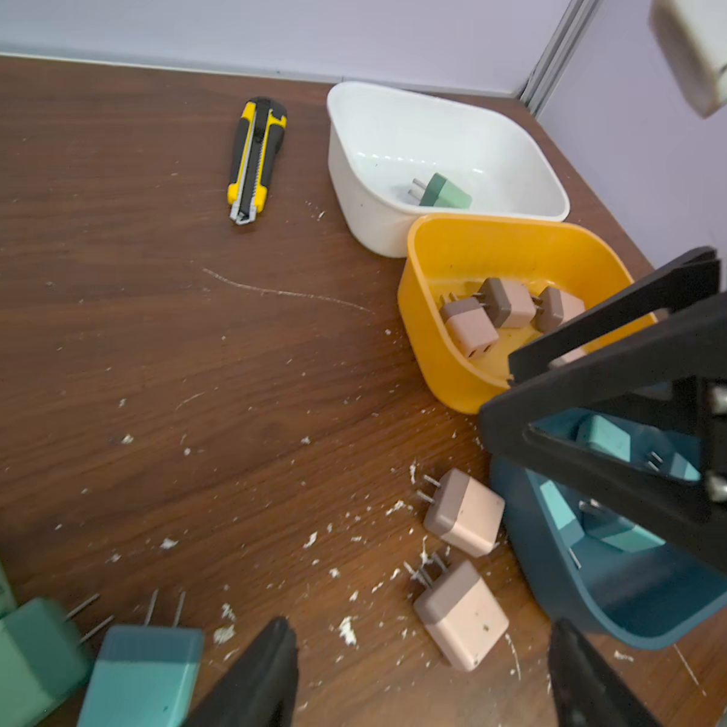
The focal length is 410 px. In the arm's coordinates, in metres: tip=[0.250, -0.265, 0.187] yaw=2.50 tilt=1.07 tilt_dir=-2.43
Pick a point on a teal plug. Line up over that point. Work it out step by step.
Teal plug: pixel (142, 685)
Going straight down, the gripper lands at: (306, 655)
Error right in the picture ~ -0.075 m
Error up in the picture ~ -0.013 m
Picture right, in the arm's axes = (cos(yaw), sin(yaw)) = (cos(2.50), sin(2.50)) = (-0.801, 0.598)
Picture up, in the arm's axes = (-sin(yaw), cos(yaw)) = (-0.598, -0.801)
Move = error right * picture right + error up * picture up = -0.075 * (-0.801, 0.598) + (-0.013) * (-0.598, -0.801) = (0.068, -0.034) m
Goal = tip + move = (0.250, -0.265) + (0.068, -0.034) = (0.318, -0.299) m
Length of the move = sqrt(0.068**2 + (-0.034)**2) = 0.076 m
Lined up already (within 0.02 m)? 0.076 >= 0.02, so no
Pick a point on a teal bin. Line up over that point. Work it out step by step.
Teal bin: pixel (639, 597)
Going straight down, the gripper lands at: (306, 655)
Error right in the picture ~ 0.241 m
Error up in the picture ~ 0.037 m
Picture right, in the arm's axes = (cos(yaw), sin(yaw)) = (cos(2.50), sin(2.50)) = (-0.801, 0.598)
Picture up, in the arm's axes = (-sin(yaw), cos(yaw)) = (-0.598, -0.801)
Move = error right * picture right + error up * picture up = 0.241 * (-0.801, 0.598) + 0.037 * (-0.598, -0.801) = (-0.215, 0.114) m
Goal = tip + move = (0.250, -0.265) + (-0.215, 0.114) = (0.035, -0.151) m
Length of the move = sqrt((-0.215)**2 + 0.114**2) = 0.243 m
Lined up already (within 0.02 m)? 0.243 >= 0.02, so no
